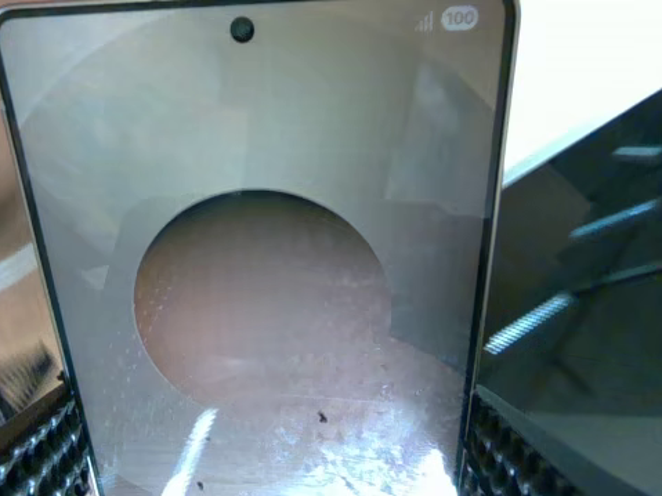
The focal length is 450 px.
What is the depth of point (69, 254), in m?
0.077
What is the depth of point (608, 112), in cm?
44.4
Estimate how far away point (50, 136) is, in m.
0.072
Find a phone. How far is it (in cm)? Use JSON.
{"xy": [257, 138], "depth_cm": 7.2}
